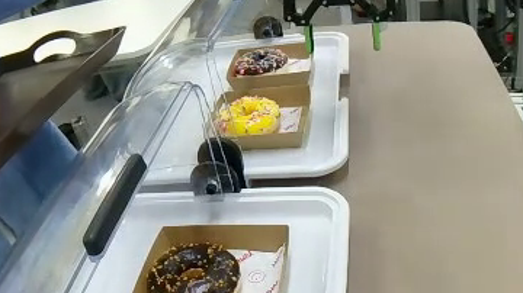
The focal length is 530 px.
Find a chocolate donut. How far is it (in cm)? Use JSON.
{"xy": [195, 282], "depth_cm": 50.7}
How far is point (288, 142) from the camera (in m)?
0.694
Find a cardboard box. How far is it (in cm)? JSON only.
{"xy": [259, 238], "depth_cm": 55.3}
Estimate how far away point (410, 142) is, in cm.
68.2
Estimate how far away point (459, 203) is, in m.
0.575
